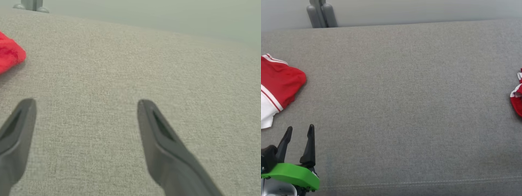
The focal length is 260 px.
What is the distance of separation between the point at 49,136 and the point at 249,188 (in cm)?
19.0

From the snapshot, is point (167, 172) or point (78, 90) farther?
point (78, 90)

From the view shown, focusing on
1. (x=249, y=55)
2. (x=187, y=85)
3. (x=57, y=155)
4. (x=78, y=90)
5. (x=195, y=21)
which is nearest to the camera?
(x=57, y=155)

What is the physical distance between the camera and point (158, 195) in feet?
0.725

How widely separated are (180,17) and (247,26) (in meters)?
0.221

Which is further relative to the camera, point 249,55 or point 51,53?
point 249,55

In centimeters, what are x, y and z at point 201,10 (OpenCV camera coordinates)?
(20.5, -25.8, 79.6)

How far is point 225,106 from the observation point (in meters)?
0.330

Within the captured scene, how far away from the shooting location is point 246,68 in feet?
1.429

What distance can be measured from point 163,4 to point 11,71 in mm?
596

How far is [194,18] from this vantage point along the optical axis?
0.808 meters

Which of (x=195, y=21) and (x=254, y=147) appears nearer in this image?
(x=254, y=147)

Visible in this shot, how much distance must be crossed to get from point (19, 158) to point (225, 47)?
480 millimetres

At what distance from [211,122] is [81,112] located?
0.145 meters

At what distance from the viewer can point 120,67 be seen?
0.332 metres

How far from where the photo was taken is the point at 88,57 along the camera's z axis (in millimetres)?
329

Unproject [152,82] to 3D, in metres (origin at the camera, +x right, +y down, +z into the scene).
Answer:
(0.025, -0.019, 0.323)

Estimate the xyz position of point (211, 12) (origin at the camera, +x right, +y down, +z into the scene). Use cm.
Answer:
(23.3, -25.4, 80.4)

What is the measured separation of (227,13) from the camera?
2.679 feet

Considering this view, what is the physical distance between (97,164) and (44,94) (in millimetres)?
94

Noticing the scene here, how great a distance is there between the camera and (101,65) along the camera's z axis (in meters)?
0.324

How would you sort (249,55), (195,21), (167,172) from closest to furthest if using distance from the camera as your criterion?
(167,172)
(249,55)
(195,21)

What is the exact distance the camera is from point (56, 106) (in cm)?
24.9
